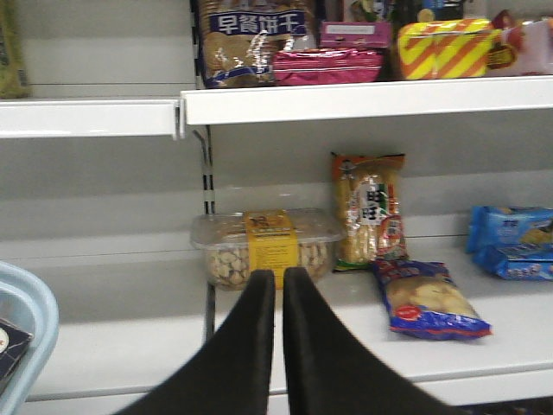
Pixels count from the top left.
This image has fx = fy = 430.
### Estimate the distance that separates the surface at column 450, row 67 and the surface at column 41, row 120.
15.0 in

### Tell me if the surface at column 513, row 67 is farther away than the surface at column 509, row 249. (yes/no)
no

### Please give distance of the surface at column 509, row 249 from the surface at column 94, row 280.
26.7 in

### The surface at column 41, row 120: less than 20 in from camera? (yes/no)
yes

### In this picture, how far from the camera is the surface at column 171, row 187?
27.7 in

